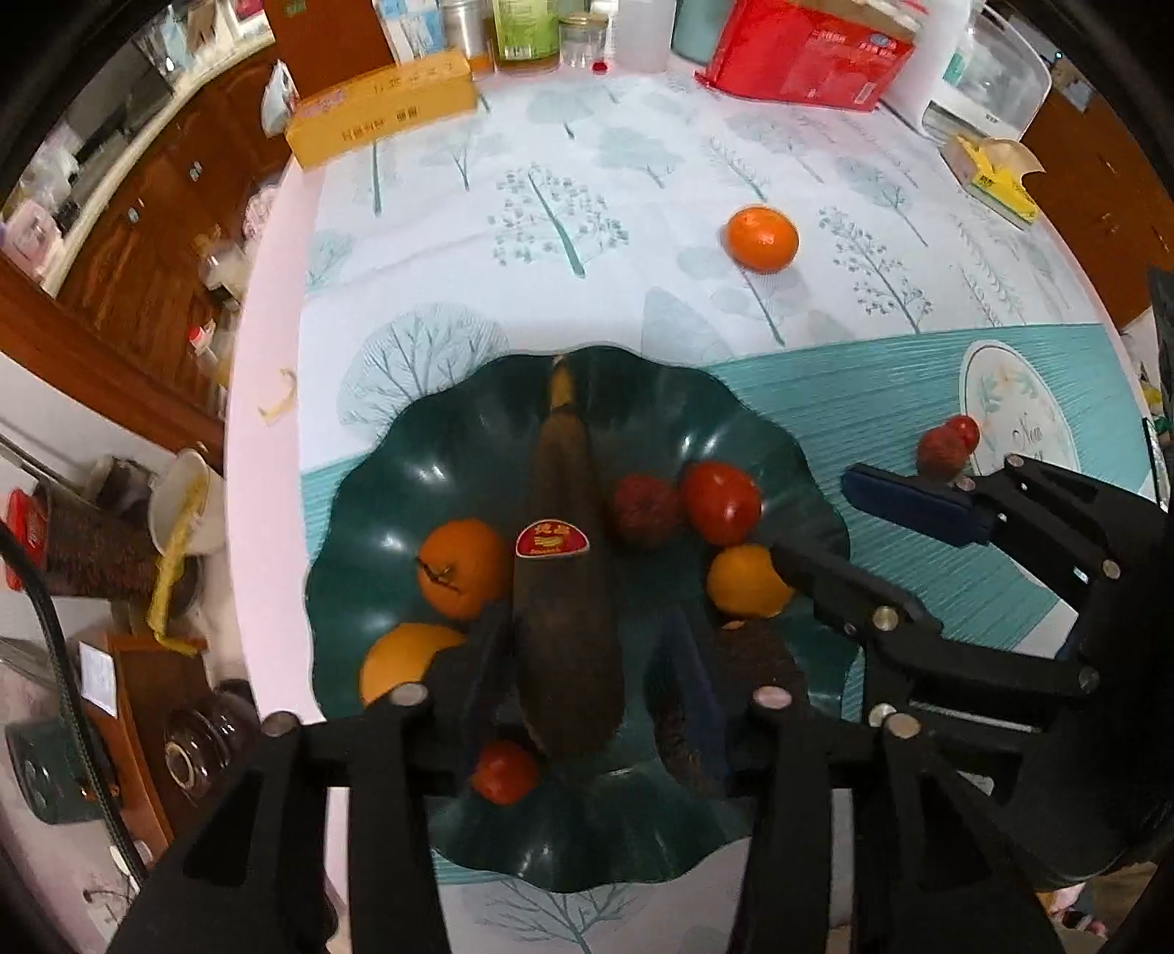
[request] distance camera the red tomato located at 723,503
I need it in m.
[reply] 0.18 m from the camera.
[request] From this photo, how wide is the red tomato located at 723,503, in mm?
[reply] That'd be about 37 mm.
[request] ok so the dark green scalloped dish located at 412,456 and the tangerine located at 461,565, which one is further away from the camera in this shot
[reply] The dark green scalloped dish lies farther out.
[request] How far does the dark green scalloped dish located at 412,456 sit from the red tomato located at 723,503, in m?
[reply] ~0.13 m
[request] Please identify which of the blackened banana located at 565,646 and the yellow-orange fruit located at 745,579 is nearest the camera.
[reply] The blackened banana is closer to the camera.
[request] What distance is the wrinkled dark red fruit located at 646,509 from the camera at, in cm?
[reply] About 17 cm from the camera.
